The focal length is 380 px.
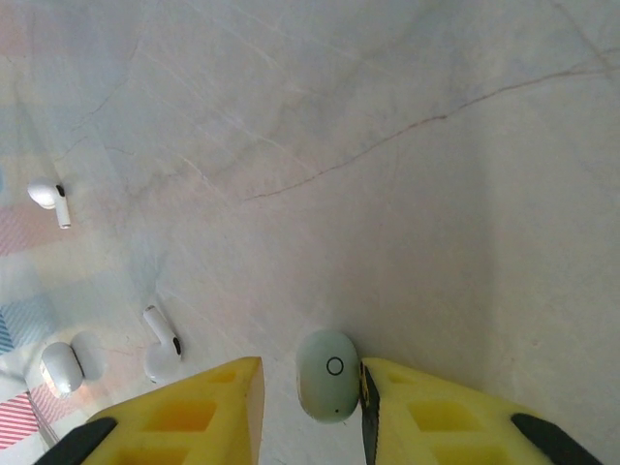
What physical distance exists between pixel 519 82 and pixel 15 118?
31.0 cm

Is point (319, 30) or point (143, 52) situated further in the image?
point (143, 52)

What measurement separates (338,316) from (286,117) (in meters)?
0.051

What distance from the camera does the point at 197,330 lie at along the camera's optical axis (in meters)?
0.155

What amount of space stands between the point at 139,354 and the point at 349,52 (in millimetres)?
197

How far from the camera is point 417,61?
6.8cm

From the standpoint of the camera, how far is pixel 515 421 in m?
0.061

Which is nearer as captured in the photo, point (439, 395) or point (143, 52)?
point (439, 395)

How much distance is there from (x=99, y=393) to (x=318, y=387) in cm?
29.5

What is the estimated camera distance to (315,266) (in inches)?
3.89

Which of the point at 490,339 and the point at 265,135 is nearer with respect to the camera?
the point at 490,339

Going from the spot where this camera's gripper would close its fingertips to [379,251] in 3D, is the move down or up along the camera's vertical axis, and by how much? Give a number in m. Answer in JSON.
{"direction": "up", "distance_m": 0.031}

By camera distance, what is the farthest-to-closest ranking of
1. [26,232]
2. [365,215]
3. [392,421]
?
[26,232] → [365,215] → [392,421]

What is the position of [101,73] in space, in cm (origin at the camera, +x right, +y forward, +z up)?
(-8.2, 15.2, 6.5)

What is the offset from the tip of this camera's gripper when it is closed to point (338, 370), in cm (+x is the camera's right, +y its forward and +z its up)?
(0.6, -0.6, 0.4)

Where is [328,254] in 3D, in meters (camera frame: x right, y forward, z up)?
(0.006, 0.094, -0.005)

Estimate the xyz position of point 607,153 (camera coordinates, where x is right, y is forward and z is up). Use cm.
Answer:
(4.3, 5.3, 1.1)

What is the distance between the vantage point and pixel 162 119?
13.0 cm

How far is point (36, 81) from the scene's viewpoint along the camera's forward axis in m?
0.208

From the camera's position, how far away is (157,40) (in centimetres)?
12.0

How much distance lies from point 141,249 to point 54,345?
226mm

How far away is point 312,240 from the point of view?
0.318ft

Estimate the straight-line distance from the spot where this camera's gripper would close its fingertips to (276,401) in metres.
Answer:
0.043

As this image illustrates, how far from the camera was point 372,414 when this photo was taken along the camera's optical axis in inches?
3.06

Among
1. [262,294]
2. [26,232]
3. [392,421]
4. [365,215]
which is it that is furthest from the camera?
[26,232]

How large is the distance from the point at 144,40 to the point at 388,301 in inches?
4.49

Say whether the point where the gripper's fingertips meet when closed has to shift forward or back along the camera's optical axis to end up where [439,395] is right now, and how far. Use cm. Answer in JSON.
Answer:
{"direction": "back", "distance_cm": 2.2}
